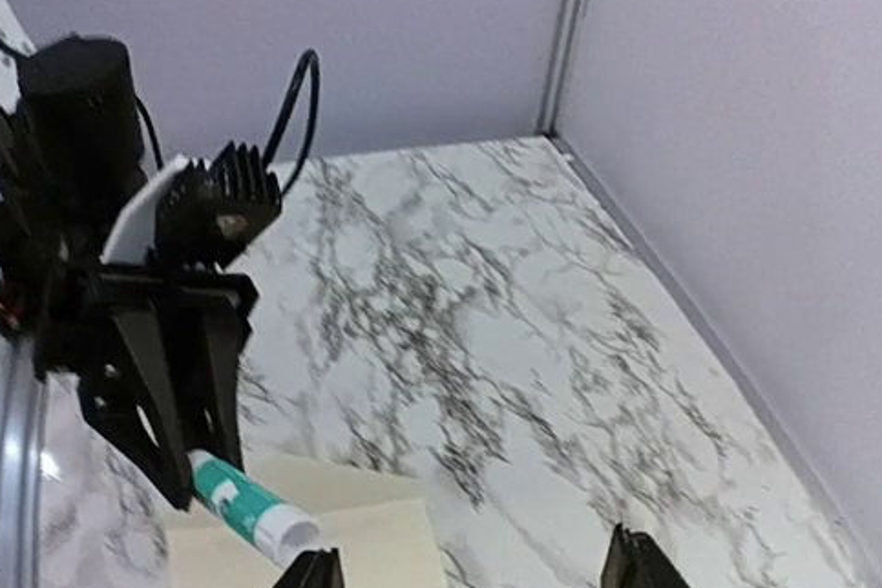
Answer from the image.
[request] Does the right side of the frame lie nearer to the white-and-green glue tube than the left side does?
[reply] no
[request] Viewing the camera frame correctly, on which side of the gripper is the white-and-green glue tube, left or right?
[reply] left
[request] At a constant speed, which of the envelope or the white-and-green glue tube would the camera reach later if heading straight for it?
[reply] the envelope
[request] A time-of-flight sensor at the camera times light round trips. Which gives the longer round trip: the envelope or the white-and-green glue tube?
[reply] the envelope
